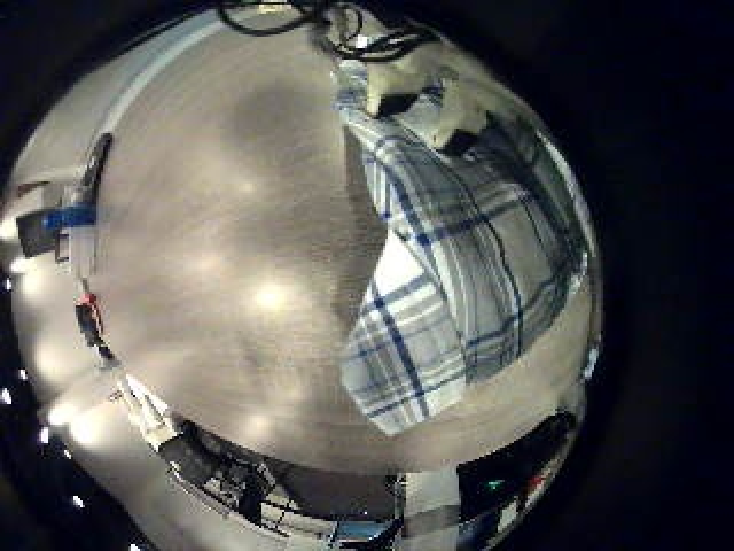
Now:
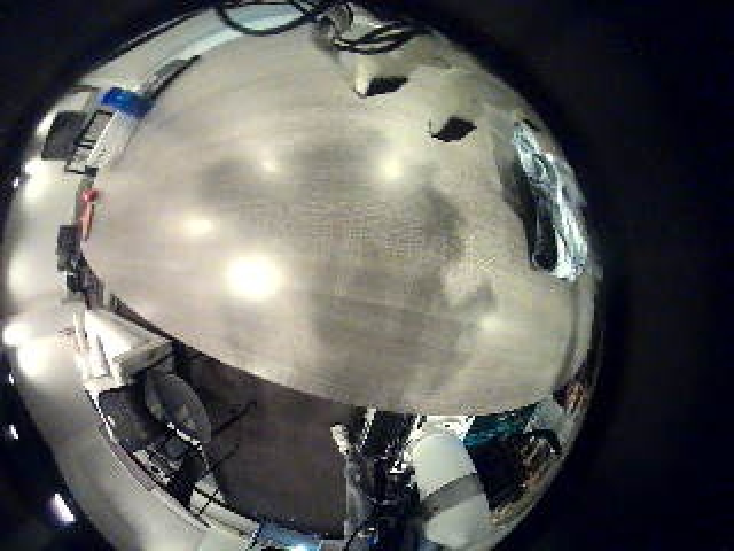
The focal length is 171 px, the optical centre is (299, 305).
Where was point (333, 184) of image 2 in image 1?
[213, 328]
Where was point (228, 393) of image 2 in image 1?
hidden
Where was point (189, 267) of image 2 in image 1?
[173, 381]
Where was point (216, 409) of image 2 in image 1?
hidden
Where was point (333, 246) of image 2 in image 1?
[235, 379]
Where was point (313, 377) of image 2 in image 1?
[269, 450]
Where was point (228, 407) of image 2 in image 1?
hidden
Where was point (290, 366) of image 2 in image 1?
[253, 443]
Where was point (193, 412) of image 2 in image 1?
hidden
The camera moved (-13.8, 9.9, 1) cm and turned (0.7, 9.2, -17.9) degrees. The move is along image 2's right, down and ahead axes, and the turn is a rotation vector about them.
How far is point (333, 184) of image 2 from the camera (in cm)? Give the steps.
In image 1: (213, 328)
Lens distortion: too large to triangulate
Depth by eye: about 12.8 cm
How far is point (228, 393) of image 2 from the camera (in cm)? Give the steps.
In image 1: hidden, so can't triangulate
Depth by eye: about 121.9 cm
